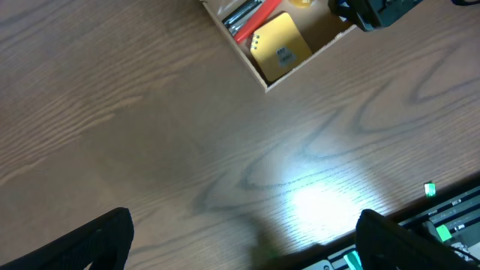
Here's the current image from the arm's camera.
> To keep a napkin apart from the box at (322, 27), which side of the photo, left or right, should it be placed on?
left
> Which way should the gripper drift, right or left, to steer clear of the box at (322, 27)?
left
